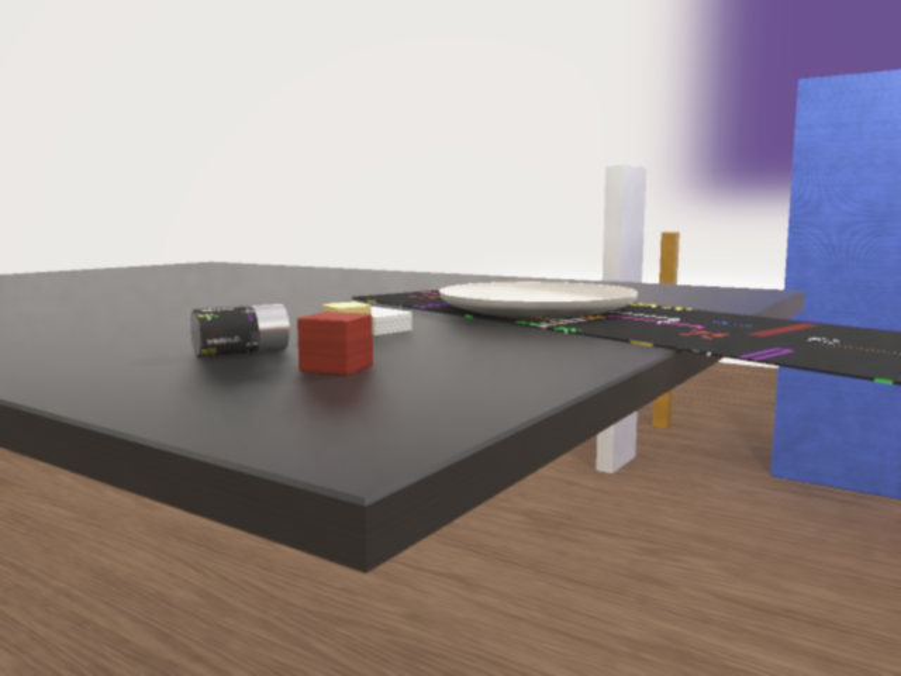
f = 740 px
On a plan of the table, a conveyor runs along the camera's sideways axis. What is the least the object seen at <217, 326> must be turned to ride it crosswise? roughly 59°
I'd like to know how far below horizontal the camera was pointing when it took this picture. roughly 9°
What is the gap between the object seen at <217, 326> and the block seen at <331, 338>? roughly 0.05 m
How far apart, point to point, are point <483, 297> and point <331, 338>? roughly 0.38 m
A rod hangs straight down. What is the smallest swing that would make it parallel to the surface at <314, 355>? roughly 0°
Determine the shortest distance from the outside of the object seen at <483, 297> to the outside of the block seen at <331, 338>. roughly 0.21 m
